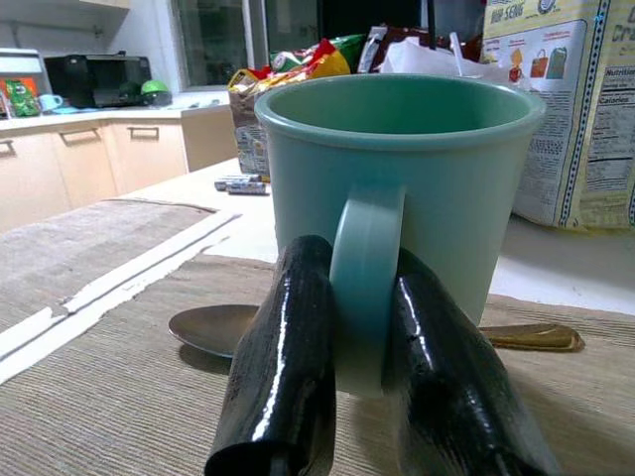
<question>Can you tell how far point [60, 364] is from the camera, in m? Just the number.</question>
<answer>0.187</answer>
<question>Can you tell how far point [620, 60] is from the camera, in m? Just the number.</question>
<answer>0.256</answer>
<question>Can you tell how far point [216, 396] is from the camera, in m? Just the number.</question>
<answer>0.163</answer>
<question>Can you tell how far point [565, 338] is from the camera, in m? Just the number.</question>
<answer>0.184</answer>
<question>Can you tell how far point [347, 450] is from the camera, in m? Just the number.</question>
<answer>0.137</answer>
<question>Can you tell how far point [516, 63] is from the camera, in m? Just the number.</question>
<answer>0.317</answer>
